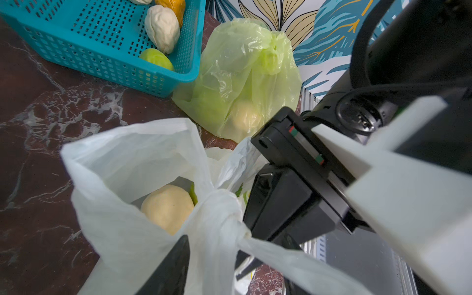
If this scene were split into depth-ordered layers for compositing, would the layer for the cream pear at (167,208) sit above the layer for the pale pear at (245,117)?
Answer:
Yes
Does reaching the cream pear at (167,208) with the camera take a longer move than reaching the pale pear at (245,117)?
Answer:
No
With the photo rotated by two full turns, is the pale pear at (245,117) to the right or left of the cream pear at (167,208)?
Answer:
Right
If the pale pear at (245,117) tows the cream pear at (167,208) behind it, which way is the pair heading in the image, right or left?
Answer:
Right
